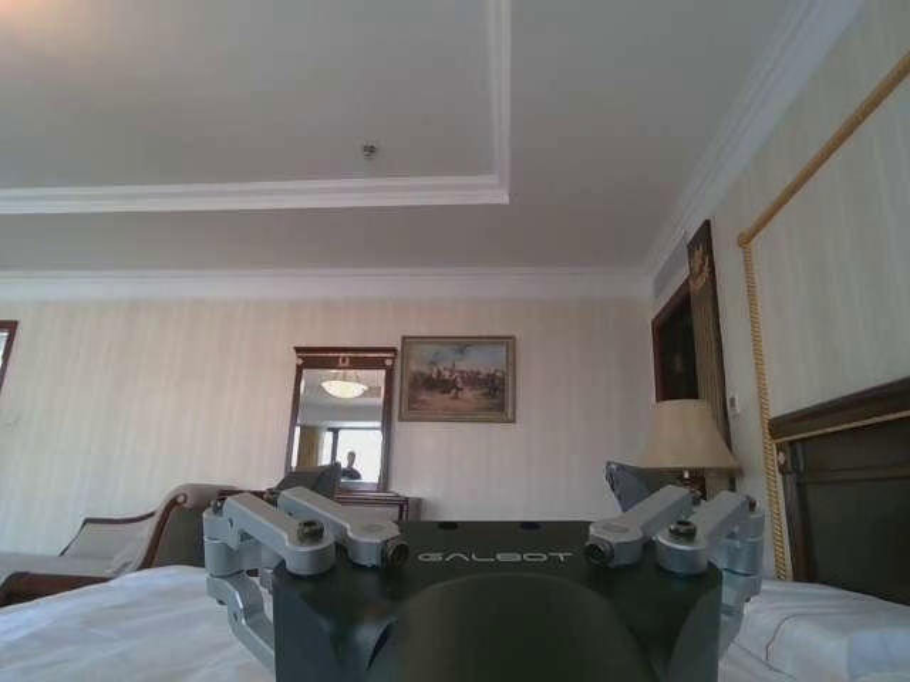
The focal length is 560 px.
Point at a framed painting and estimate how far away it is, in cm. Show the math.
Location: (455, 378)
Edge pixels: (400, 379), (514, 379)
Size in pixels = 514 - 400 = 114 px
True size: about 77.8 cm
Depth = focal length * true size / size in pixels = 560 * 77.8 / 114 = 382.2 cm
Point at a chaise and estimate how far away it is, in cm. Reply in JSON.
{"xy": [100, 543], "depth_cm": 363.4}
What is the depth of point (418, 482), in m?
3.666
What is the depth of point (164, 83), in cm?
242.5
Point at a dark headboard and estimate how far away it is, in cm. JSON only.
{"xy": [846, 485], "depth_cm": 152.2}
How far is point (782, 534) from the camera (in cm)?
191.0
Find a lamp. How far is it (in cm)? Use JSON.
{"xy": [690, 439], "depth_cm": 224.7}
